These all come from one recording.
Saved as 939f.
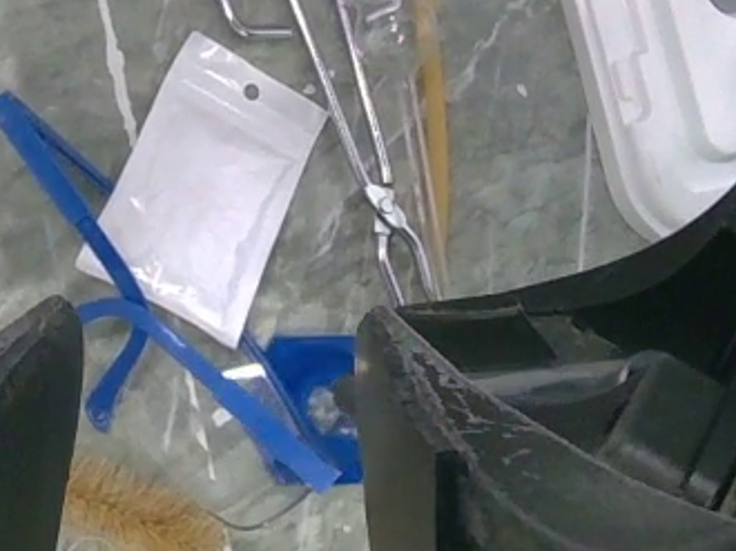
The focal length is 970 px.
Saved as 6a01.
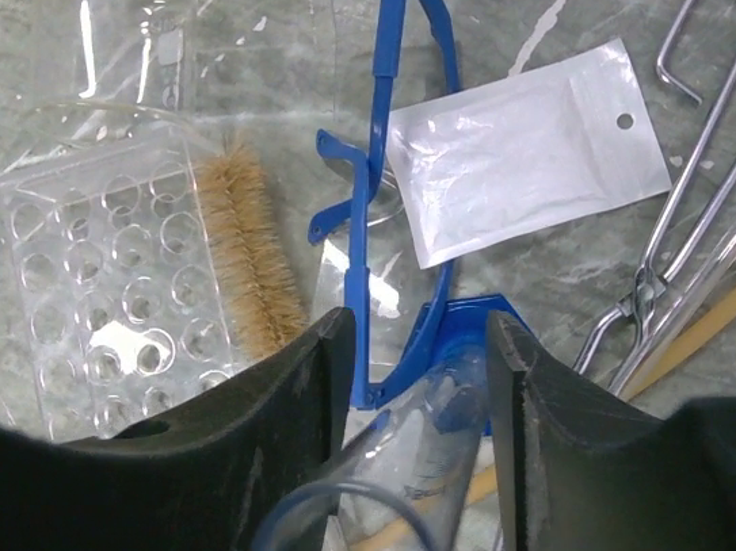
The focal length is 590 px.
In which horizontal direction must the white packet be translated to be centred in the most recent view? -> left
